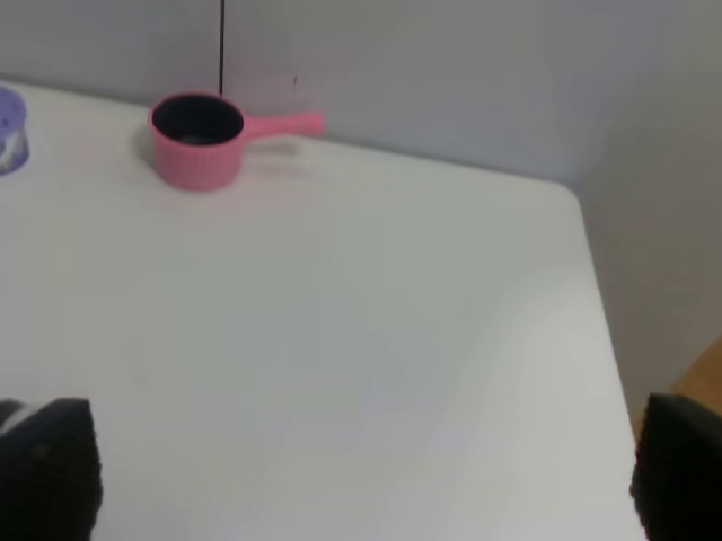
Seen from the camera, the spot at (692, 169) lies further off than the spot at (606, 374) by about 118mm.
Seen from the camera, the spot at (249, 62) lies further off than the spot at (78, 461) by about 566mm.
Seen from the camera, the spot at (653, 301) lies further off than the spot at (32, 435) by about 799mm.
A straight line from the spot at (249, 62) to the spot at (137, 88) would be 125mm long.
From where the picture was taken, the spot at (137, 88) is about 704mm away.
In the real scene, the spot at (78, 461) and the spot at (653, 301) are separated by 894mm, point to point.
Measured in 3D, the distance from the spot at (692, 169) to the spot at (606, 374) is 263mm.
